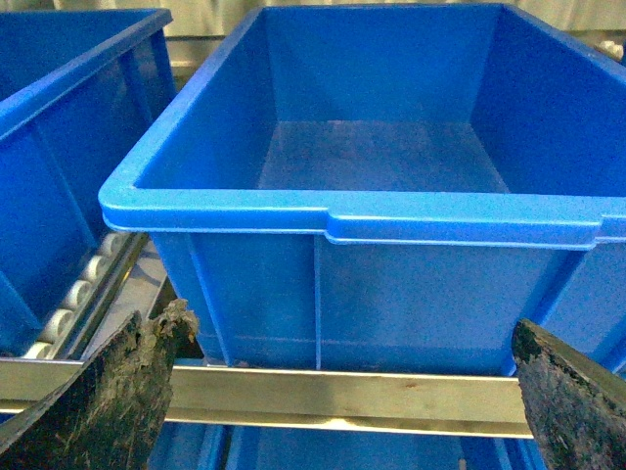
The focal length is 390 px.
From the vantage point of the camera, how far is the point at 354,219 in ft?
0.556

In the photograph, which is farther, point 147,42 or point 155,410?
point 147,42

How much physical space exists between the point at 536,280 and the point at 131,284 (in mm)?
356

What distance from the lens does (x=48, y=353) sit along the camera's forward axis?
32.2 cm

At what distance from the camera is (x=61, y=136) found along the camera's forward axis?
1.119 ft

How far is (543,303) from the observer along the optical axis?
217 millimetres

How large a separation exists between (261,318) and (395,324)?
0.283 ft

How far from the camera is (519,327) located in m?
0.096

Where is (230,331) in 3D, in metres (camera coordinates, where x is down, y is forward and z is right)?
(0.063, 0.266, -0.057)

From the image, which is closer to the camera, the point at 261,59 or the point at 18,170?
the point at 18,170

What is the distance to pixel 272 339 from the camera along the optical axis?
10.64 inches

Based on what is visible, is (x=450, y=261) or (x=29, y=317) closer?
(x=450, y=261)

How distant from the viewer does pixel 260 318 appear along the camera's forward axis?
25.4 centimetres

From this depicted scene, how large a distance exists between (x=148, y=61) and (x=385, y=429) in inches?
20.43

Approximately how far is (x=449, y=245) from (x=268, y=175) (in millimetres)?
367

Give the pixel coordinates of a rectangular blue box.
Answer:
[362, 210]

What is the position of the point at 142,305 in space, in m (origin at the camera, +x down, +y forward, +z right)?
(0.063, 0.370, -0.163)

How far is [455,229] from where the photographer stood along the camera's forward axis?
17.0 centimetres

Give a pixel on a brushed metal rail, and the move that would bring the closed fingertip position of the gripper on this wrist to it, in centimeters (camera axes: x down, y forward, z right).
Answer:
[342,399], offset (9.2, 17.6, 1.3)
